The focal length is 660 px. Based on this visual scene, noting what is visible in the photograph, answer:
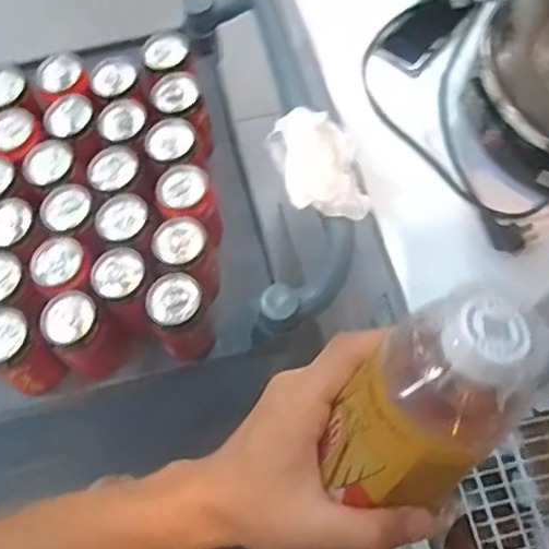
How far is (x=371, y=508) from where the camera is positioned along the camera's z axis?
33.0 centimetres

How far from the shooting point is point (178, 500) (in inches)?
14.46

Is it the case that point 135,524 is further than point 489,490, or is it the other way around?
point 489,490

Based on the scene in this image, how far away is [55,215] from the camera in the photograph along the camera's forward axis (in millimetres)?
718

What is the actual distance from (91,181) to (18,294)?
15.3 centimetres

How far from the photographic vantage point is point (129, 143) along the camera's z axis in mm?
757

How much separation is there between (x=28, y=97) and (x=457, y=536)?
88.6 cm

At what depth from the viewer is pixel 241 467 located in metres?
0.36

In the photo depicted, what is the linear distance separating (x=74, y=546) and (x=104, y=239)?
1.276ft

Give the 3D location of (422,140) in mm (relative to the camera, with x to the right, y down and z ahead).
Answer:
(198, -179, 881)

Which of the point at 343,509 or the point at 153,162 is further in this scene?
the point at 153,162

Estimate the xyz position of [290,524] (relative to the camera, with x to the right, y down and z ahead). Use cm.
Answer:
(0.8, 12.6, 34.3)

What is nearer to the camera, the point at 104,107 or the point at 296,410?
the point at 296,410

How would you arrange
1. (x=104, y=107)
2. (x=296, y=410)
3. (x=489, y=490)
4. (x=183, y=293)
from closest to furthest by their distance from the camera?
(x=296, y=410), (x=183, y=293), (x=104, y=107), (x=489, y=490)

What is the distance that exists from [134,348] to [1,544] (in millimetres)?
355

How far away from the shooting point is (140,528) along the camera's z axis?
0.37m

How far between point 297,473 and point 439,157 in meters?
0.62

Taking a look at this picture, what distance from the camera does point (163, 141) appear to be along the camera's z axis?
74.9 centimetres

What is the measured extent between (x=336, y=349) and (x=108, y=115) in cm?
52.6

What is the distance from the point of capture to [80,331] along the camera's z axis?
67.0 cm

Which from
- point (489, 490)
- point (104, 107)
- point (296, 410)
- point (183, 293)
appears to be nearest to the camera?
point (296, 410)

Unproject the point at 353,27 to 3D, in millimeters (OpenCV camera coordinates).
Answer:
(117, -365, 965)

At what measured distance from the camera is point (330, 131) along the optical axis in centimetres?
73.1
